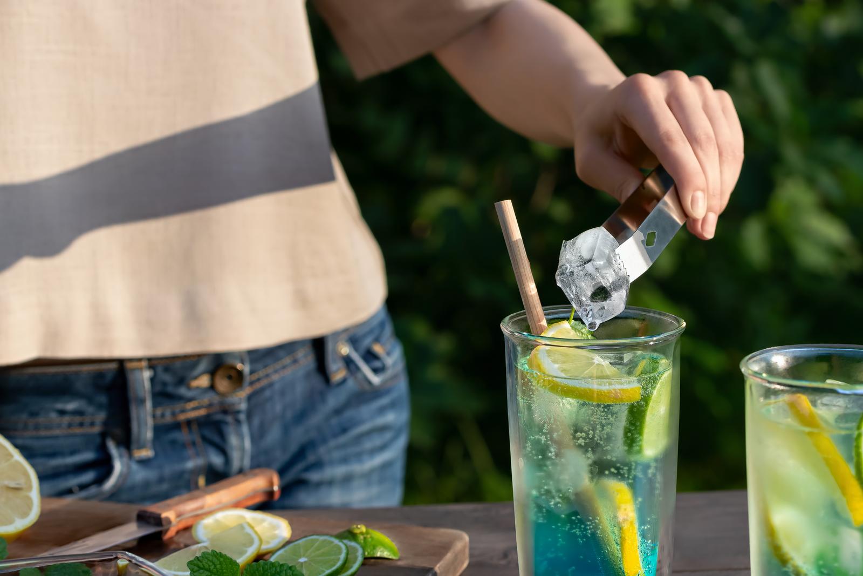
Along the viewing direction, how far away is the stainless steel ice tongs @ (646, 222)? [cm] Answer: About 60 centimetres
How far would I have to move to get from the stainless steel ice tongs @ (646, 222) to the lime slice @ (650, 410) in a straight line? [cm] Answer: About 9 centimetres
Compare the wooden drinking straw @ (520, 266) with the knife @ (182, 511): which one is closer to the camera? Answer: The wooden drinking straw
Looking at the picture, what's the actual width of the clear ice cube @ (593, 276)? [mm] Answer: About 30 millimetres
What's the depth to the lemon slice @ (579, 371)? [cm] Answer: About 56 centimetres
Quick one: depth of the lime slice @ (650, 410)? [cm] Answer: About 57 centimetres
